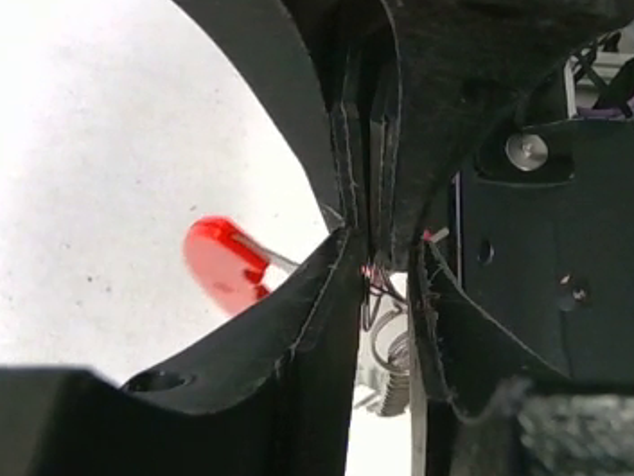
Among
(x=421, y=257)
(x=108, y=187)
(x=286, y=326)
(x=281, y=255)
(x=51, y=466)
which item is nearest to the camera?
(x=51, y=466)

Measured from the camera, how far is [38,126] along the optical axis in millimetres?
491

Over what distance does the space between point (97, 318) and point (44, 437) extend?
0.435 m

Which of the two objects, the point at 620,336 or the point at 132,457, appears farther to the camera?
the point at 620,336

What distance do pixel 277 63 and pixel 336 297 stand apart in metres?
0.037

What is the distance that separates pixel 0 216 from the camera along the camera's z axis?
471 millimetres

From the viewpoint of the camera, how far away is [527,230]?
1.550 feet

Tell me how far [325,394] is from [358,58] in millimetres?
47

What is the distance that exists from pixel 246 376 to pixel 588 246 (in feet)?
1.427

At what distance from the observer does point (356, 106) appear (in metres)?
0.105

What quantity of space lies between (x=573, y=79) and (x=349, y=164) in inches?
17.79

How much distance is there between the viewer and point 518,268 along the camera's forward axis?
464 millimetres

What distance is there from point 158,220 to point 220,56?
0.128m

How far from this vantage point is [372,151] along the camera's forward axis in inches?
4.44

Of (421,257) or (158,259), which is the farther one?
(158,259)

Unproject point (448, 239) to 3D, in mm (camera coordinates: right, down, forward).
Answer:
(89, 1, 473)

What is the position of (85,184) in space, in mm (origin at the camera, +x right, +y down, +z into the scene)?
(-149, -36, 479)

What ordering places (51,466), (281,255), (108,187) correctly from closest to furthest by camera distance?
(51,466)
(281,255)
(108,187)

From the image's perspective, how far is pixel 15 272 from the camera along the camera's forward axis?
46.0 centimetres

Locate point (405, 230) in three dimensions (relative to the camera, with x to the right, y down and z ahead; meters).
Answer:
(0.016, -0.001, 0.123)

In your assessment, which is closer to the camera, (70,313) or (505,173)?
(70,313)

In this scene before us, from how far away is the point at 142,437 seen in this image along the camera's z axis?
44 mm

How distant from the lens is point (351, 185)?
0.120m
